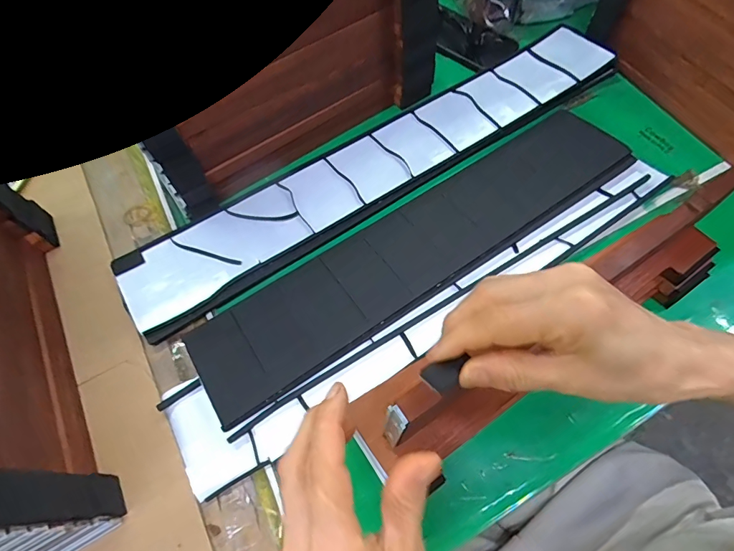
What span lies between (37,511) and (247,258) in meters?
0.247

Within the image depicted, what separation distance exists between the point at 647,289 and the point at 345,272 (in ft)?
0.910

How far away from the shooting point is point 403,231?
1.383ft

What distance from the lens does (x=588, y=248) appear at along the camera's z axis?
43.2cm

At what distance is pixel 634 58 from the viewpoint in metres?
0.518

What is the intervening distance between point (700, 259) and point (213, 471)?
45.2cm

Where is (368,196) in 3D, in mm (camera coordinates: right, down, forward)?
(2, -87, 453)

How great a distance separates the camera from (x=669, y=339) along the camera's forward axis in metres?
0.194

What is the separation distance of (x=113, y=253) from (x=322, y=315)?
9.92 inches

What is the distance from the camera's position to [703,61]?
45.0 cm

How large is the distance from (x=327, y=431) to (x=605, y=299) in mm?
137

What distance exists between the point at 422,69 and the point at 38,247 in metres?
0.486

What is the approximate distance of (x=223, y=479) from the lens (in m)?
0.336

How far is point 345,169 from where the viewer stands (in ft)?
1.556

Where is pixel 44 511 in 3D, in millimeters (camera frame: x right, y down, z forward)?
(-197, 144, 252)

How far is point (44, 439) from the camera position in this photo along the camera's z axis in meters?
0.310

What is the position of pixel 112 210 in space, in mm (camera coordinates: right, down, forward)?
(-298, -76, 485)

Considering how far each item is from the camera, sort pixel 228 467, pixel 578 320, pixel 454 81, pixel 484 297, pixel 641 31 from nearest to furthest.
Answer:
pixel 578 320
pixel 484 297
pixel 228 467
pixel 641 31
pixel 454 81

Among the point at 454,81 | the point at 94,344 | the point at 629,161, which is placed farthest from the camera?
the point at 454,81

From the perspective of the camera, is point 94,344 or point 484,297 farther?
point 94,344

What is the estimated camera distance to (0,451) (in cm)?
26.9

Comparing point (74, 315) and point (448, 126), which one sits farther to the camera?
point (448, 126)

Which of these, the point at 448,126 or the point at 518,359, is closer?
the point at 518,359
